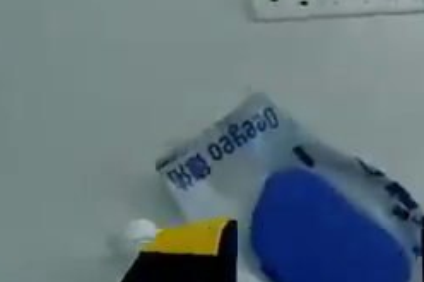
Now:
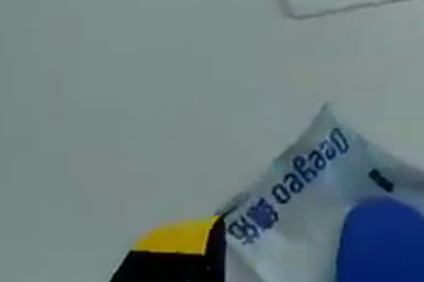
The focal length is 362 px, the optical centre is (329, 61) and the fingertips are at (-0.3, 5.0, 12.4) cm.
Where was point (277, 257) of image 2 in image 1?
[205, 205]
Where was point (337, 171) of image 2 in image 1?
[266, 142]
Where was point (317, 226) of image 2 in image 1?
[244, 186]
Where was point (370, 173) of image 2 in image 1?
[294, 148]
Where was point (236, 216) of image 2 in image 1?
[176, 165]
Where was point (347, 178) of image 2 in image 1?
[274, 149]
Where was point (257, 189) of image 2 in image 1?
[195, 144]
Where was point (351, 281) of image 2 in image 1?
[265, 236]
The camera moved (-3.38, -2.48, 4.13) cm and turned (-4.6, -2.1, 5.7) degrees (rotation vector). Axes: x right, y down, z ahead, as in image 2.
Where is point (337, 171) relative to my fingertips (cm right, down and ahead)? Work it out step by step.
Match in image 1: (266, 142)
Lens distortion: small
Without the rotation = (266, 142) rotated by (4.6, 2.1, -5.7) degrees = (287, 117)
Shift in y = 117 - 171 = -54 px
Pixels from centre = 117 - 61 = 56 px
Depth = (focal length * move down - pixels from centre * move ahead) / shift = (362 * (-2.48) - 56 * 4.13) / (-54) = (-897.76 - 231.28) / (-54) = -1129.04 / (-54) = 20.9 cm
Right of the camera: about 0.5 cm
Down from the camera: about 6.6 cm
Offset = (right, down, depth) - fingertips = (0.5, 6.6, 20.9) - (-0.3, 5.0, 12.4) = (0.8, 1.6, 8.5) cm
If I closed now, would that point be between the fingertips? no
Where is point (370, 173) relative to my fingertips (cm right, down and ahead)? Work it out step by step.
Match in image 1: (294, 148)
Lens distortion: small
Without the rotation = (294, 148) rotated by (4.6, 2.1, -5.7) degrees = (315, 120)
Shift in x = 315 - 370 = -55 px
Pixels from centre = 315 - 329 = -14 px
Depth = (focal length * move right - pixels from centre * move ahead) / shift = (362 * (-3.38) - (-14) * 4.13) / (-55) = (-1223.56 - (-57.82)) / (-55) = -1165.74 / (-55) = 21.2 cm
Right of the camera: about 2.4 cm
Down from the camera: about 6.8 cm
Offset = (right, down, depth) - fingertips = (2.4, 6.8, 21.2) - (-0.3, 5.0, 12.4) = (2.7, 1.8, 8.8) cm
If I closed now, would that point be between the fingertips? no
